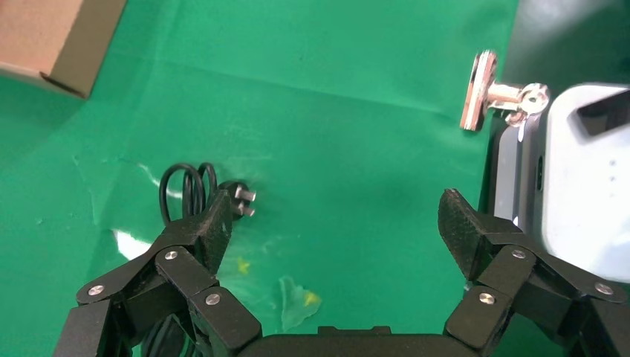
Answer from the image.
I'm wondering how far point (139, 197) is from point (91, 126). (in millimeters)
96 millimeters.

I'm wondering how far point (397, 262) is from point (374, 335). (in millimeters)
236 millimeters.

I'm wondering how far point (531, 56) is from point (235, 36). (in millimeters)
297 millimeters.

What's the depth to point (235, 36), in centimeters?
33.6 centimeters.

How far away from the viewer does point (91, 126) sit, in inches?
13.2 inches.

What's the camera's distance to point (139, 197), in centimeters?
31.9 centimeters.

